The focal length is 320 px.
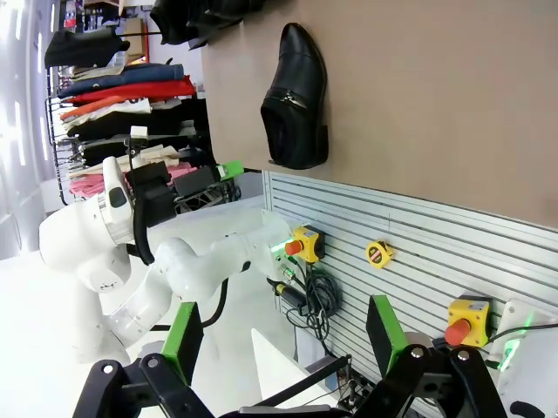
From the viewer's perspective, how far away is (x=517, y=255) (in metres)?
0.420

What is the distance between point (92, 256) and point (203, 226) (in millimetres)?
1575

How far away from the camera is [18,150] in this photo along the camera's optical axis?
133.39 inches

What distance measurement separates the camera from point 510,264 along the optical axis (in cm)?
43.3

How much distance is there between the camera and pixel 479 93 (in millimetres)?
309

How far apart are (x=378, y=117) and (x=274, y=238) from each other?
55.7cm

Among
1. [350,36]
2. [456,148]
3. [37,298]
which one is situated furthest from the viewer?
[37,298]

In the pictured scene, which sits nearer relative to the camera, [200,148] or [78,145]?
[78,145]

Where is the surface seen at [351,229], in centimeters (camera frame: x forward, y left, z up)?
(76.6, -17.7, -3.8)

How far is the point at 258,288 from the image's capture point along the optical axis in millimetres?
2238

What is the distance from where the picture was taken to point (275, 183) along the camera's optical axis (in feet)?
3.333

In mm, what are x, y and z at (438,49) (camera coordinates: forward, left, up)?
(334, -205, 212)

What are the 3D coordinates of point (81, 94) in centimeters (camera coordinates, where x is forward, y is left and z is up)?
(142.6, 109.5, 66.1)

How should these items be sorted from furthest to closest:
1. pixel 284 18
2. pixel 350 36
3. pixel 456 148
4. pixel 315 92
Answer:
pixel 284 18 → pixel 315 92 → pixel 350 36 → pixel 456 148

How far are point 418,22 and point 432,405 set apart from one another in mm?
796

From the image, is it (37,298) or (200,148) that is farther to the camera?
(200,148)

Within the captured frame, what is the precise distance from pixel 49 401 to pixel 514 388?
188.9cm

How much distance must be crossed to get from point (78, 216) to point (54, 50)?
71.24 inches

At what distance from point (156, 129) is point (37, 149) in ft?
12.449

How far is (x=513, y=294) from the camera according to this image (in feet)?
1.416

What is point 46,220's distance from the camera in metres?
0.396

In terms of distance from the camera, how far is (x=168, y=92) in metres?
1.680

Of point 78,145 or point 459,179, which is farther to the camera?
point 78,145
